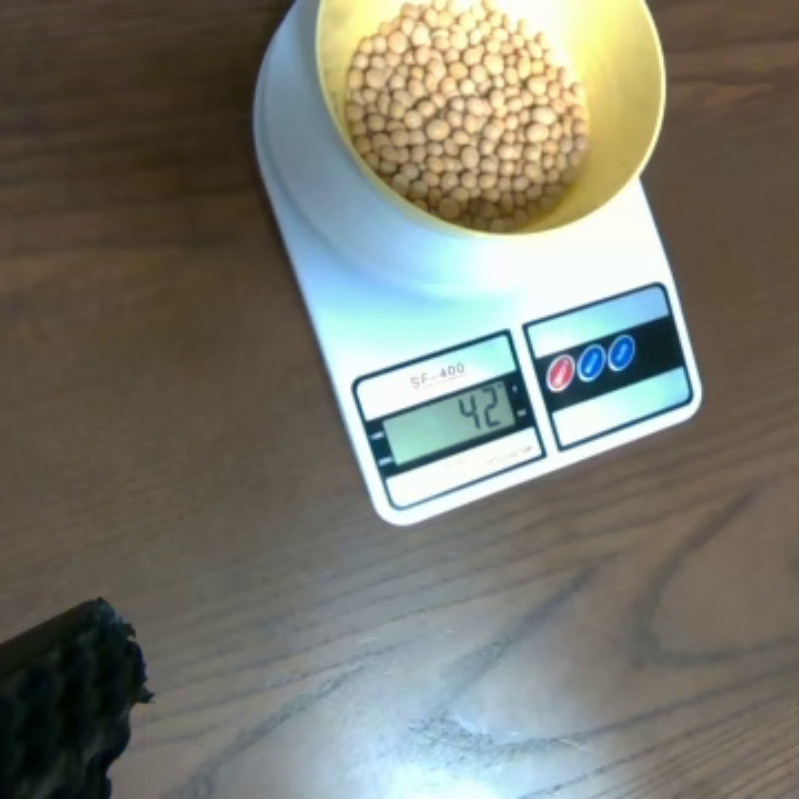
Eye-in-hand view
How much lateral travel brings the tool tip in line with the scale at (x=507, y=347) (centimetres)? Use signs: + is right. 1.1
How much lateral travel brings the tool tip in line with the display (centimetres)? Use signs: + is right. -0.9
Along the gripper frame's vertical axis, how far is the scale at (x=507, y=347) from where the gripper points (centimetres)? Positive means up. -3.8
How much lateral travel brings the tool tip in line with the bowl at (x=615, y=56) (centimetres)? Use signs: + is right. 5.0
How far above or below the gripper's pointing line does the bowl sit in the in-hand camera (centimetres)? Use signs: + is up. 6.9
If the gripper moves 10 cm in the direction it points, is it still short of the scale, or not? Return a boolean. true
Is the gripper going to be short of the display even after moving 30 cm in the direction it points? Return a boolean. false
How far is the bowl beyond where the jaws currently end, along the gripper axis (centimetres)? 22.3
